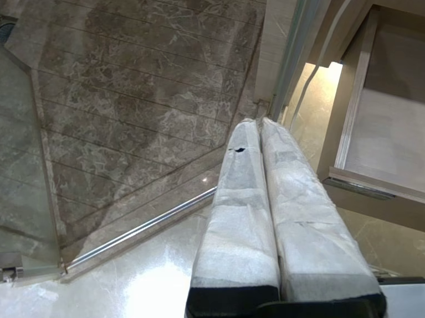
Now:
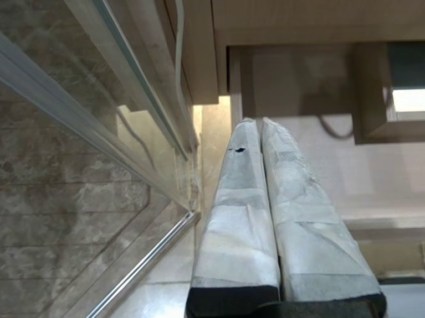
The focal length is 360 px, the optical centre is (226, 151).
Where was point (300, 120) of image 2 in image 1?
[406, 102]
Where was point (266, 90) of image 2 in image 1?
[381, 66]
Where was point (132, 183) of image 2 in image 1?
[214, 122]
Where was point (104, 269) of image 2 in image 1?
[166, 190]
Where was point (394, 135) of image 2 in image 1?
out of view
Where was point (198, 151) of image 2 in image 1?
[285, 112]
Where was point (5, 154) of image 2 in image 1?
[108, 60]
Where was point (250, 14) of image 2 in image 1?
out of view
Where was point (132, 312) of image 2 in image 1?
[179, 237]
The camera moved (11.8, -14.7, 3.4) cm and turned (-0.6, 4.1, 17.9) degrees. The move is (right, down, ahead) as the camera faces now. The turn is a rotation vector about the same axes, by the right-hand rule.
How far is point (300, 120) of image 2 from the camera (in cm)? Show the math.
Match in image 1: (406, 102)
Lens distortion: small
Corrected for the turn = (406, 102) rotated by (0.6, -4.1, -17.9) degrees = (352, 52)
Parallax in y = 52 - 120 = -68 px
Pixels from centre = 52 - 151 = -99 px
Depth = (focal length · move down - pixels from centre · move ahead) / parallax = (360 · (-14.7) - (-99) · 3.4) / (-68) = (-5292 - (-336.6)) / (-68) = -4955.4 / (-68) = 72.9 cm
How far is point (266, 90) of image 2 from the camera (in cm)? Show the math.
Match in image 1: (381, 66)
Lens distortion: small
Corrected for the turn = (381, 66) rotated by (0.6, -4.1, -17.9) degrees = (319, 25)
Parallax in y = 25 - 90 = -65 px
Pixels from centre = 25 - 151 = -126 px
Depth = (focal length · move down - pixels from centre · move ahead) / parallax = (360 · (-14.7) - (-126) · 3.4) / (-65) = (-5292 - (-428.4)) / (-65) = -4863.6 / (-65) = 74.8 cm
